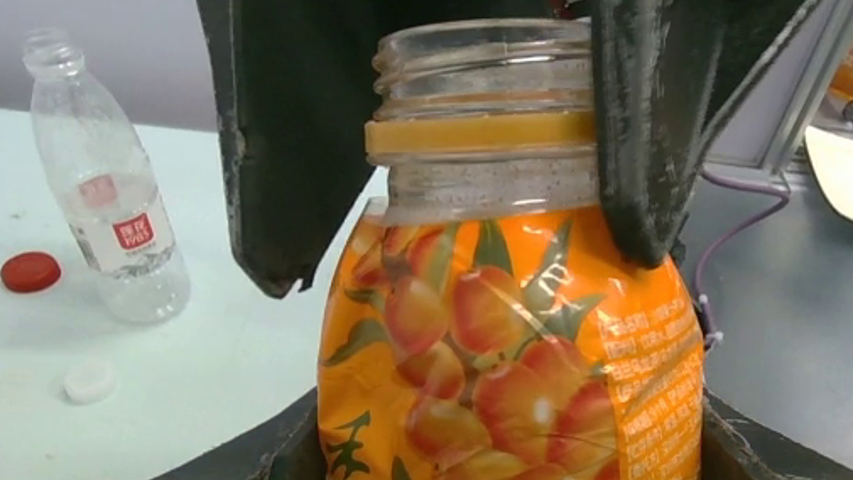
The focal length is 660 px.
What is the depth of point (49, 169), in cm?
43.5
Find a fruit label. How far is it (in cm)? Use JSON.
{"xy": [510, 372], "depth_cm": 8.9}
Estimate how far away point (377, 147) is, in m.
0.10
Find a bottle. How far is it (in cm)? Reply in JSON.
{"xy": [98, 166], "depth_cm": 43.8}
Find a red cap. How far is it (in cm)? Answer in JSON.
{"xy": [31, 271], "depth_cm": 54.1}
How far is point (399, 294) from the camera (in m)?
0.10
